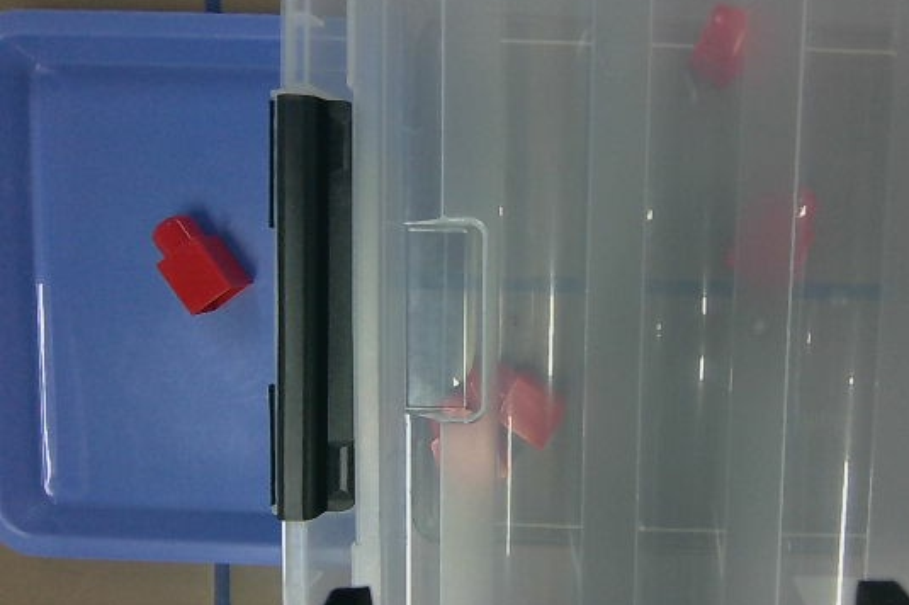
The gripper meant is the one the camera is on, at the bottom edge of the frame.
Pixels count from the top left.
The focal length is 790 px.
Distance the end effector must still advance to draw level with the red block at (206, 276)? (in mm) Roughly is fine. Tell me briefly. The red block at (206, 276) is 297 millimetres ahead.
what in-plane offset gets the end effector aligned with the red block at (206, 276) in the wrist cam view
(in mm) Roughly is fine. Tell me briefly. Move 211 millimetres left and 48 millimetres up.
